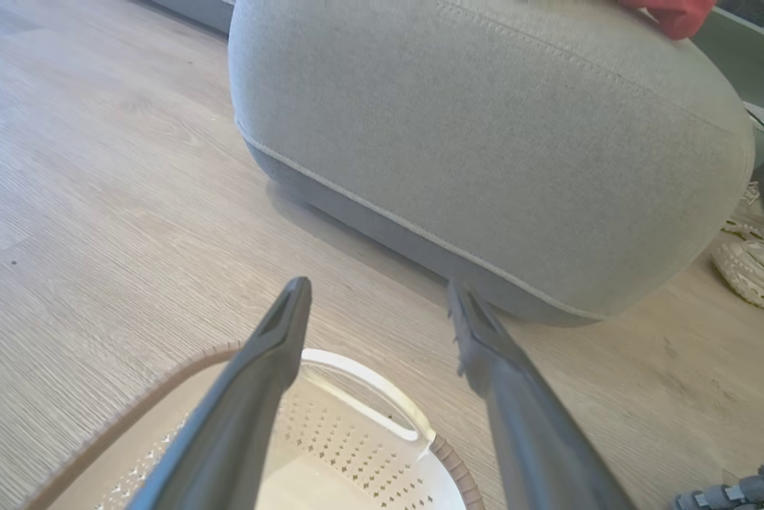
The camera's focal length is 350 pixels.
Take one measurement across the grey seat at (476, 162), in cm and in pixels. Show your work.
Actual size ≈ 55.1 cm
Opposite edges: (257, 162), (753, 162)
Size in the image = 753 - 257 = 496 px
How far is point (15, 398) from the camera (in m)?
0.314
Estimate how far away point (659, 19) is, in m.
0.323
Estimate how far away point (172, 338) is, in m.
0.393
